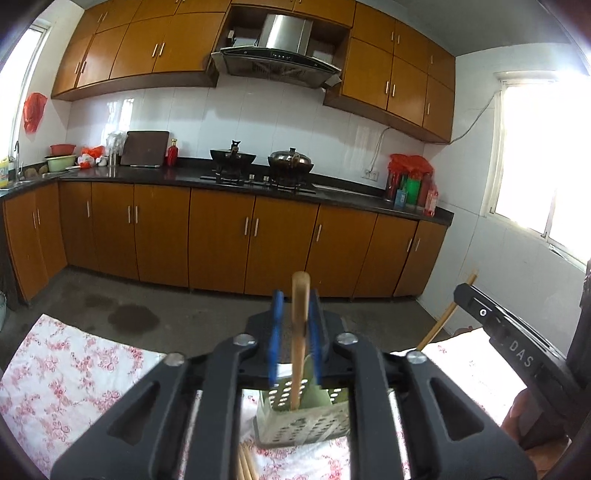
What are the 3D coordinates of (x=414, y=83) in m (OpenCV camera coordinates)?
(0.965, -1.261, 1.300)

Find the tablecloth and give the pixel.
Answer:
(67, 373)

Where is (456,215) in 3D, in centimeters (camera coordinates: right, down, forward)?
(133.0, -20.9, 150.9)

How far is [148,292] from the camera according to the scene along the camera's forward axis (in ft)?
4.219

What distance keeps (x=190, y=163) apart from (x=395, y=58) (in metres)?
1.838

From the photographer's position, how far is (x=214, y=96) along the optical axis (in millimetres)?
1446

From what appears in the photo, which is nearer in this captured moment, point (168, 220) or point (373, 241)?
point (168, 220)

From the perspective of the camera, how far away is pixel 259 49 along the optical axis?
100.0cm

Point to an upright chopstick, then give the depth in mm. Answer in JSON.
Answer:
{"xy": [299, 332], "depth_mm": 109}

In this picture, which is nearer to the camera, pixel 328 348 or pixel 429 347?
pixel 328 348

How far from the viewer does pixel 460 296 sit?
0.487 ft

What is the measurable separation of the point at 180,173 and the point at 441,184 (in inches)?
83.11

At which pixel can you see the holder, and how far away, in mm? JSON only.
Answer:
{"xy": [307, 425], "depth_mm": 173}

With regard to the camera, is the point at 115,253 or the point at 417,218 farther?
the point at 417,218

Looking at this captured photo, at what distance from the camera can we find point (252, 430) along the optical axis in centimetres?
22.1

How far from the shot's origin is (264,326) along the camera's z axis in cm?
8.7

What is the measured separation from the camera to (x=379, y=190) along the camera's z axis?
196.0 centimetres

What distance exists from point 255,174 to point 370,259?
988 mm

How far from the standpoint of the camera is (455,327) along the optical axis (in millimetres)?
1378

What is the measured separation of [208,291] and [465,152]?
2303 millimetres
